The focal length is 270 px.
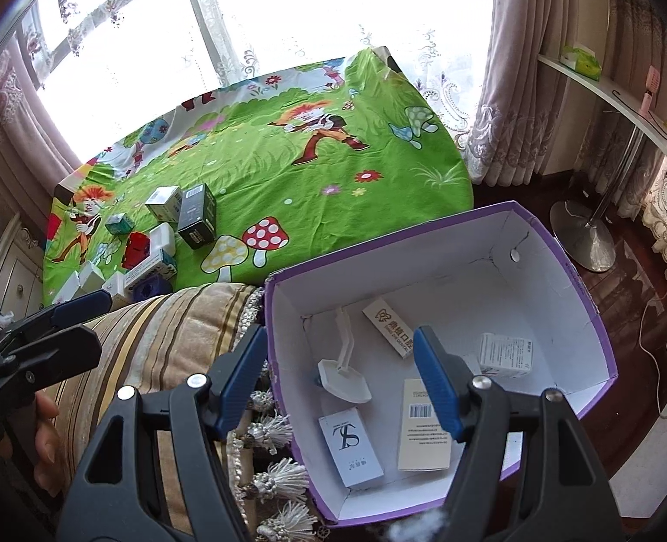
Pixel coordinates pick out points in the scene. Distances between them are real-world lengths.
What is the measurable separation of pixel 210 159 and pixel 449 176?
1.375 ft

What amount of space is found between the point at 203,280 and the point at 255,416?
0.171 meters

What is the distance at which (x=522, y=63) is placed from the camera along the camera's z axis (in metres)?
0.471

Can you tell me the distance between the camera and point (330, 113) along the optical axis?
1.489ft

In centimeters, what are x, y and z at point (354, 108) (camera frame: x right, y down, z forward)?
(3.9, -31.1, 44.5)

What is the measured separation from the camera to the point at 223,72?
22.52 inches

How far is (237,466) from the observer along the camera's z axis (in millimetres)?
116

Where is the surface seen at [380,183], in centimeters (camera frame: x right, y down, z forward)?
(5.7, -10.7, 31.1)

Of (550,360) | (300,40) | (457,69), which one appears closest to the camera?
(550,360)

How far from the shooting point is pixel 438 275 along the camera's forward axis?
1.124ft

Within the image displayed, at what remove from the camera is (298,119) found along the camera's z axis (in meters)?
0.463

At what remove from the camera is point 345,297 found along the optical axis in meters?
0.325

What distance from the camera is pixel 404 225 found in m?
0.268

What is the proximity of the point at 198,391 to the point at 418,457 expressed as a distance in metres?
0.220

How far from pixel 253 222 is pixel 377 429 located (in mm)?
283

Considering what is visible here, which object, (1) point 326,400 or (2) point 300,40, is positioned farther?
(2) point 300,40

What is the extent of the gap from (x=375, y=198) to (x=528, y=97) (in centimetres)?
83.2

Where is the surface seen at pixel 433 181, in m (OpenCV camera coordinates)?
(0.122, -0.108, 0.295)

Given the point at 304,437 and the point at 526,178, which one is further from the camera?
the point at 526,178

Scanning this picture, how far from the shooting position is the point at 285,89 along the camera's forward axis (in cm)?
55.8

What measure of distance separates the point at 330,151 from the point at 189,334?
31.7cm

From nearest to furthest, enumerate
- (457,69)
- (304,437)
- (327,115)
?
1. (304,437)
2. (327,115)
3. (457,69)

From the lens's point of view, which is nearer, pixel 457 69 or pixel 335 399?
pixel 335 399
